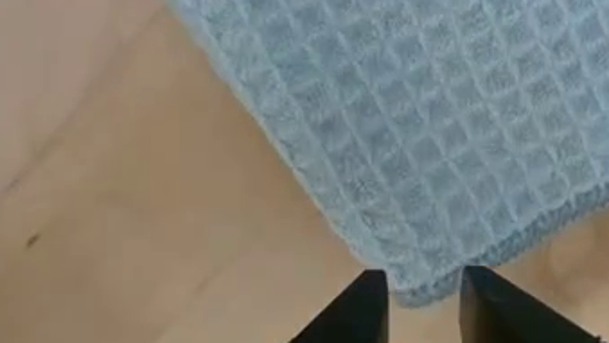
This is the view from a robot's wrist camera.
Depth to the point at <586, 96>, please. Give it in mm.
I'd estimate 127 mm.
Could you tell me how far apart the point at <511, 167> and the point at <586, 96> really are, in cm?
About 2.3 cm.
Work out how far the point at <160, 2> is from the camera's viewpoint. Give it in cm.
It's 12.3 cm away.
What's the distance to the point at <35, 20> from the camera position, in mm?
Depth: 124 mm.
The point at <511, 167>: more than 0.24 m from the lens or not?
No
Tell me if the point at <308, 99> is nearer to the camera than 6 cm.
No
